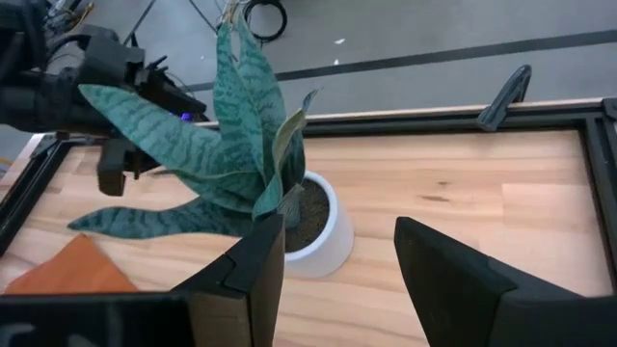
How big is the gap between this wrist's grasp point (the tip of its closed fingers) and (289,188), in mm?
103

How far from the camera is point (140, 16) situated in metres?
2.994

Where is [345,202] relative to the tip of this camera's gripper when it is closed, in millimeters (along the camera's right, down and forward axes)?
(36, 13, 262)

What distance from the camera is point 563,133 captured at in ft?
1.056

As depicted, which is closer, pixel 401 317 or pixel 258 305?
pixel 258 305

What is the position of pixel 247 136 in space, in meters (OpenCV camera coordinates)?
(-0.042, -0.029, 0.227)

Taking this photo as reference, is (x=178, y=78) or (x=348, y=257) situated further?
(x=178, y=78)

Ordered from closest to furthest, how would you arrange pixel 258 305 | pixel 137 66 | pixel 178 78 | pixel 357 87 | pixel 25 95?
pixel 258 305 → pixel 25 95 → pixel 137 66 → pixel 357 87 → pixel 178 78

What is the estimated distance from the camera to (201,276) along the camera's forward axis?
6.4 centimetres

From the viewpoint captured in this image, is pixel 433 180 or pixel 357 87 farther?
pixel 357 87

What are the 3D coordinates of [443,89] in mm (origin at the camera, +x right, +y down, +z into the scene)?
(629, -396, 1423)

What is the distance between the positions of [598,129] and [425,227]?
0.322 m

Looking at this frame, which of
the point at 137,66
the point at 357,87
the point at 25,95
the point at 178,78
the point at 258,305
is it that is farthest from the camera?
the point at 178,78

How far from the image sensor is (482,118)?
1.086 ft

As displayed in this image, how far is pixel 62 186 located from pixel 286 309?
1.771 feet

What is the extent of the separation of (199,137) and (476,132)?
30.2 centimetres

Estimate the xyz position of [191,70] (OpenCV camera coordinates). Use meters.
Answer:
(-0.819, -0.751, 2.232)

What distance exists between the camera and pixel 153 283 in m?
0.413

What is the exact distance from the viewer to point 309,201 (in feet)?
1.002

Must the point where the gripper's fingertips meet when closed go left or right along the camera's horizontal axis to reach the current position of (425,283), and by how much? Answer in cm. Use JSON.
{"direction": "right", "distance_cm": 2.3}

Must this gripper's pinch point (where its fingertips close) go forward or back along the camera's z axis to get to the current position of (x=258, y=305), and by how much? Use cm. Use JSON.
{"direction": "back", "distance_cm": 4.2}

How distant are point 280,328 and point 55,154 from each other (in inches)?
24.30

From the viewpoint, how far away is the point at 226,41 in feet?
0.620

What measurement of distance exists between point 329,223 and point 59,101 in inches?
11.14

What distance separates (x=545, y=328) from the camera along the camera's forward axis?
50mm

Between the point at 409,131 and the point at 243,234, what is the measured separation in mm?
251

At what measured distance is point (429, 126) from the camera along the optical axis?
370mm
